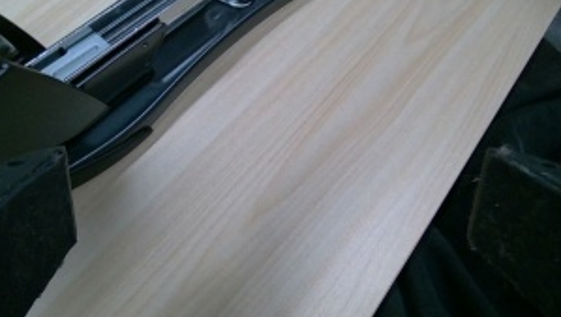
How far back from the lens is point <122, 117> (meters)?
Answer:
0.177 m.
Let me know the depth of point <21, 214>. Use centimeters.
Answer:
7.0 cm.
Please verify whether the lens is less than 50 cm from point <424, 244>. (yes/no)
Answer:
Yes.
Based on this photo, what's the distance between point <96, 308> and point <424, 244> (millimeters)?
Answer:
156 mm.
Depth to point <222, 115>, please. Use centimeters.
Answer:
20.4 cm.
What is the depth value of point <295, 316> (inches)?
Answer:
6.9 in.
